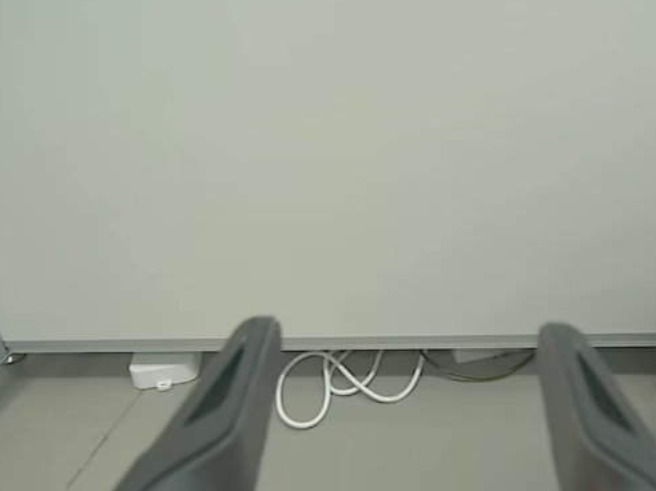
At what distance from the camera does the spot at (148, 388) appear? -> The depth is 96 cm.
distance camera the spot at (323, 488) -> Close to 73 cm.
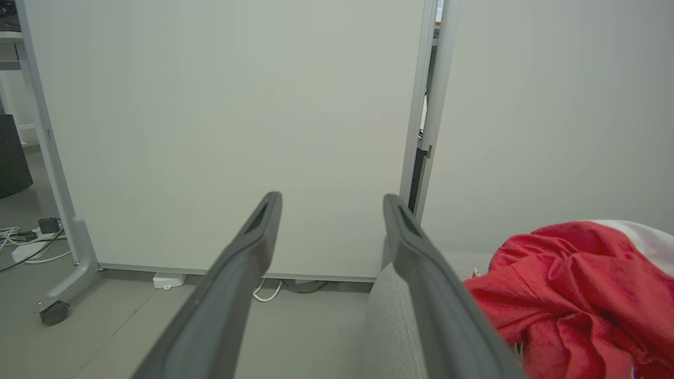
At what distance from the camera does the spot at (278, 121) appear? -> The depth is 65 cm.
distance camera the spot at (200, 158) -> Close to 69 cm.
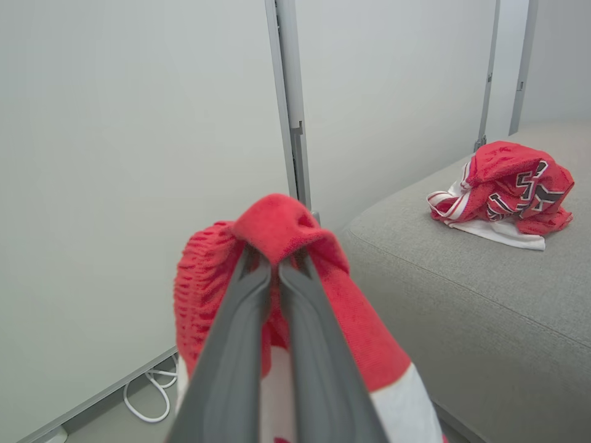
At what distance from the camera does the spot at (558, 353) appear? -> The depth is 33 cm.
distance camera the spot at (49, 212) -> Close to 47 cm.
